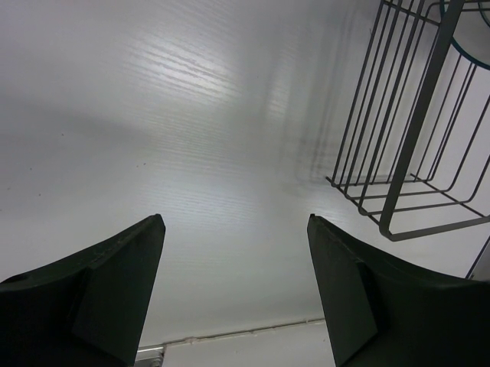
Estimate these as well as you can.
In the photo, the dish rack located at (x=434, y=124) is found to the right of the gripper.
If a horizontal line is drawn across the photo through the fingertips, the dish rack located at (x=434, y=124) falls above it.
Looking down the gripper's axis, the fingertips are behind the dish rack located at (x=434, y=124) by 26.2 cm.
